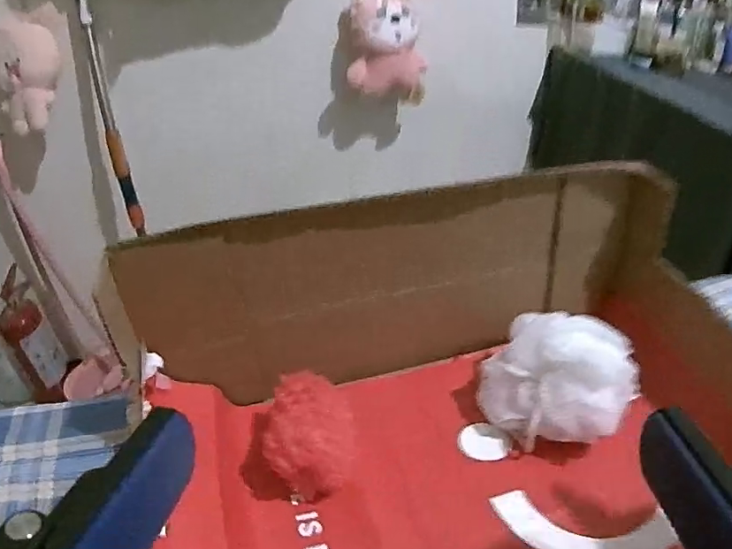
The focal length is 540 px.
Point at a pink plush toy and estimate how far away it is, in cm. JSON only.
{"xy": [382, 27], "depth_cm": 101.0}
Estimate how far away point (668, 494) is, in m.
0.091
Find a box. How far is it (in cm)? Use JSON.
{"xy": [353, 291], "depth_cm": 33.1}
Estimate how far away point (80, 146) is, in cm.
100.7
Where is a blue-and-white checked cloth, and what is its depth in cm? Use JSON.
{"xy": [14, 467], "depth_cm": 27.9}
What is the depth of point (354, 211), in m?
0.303
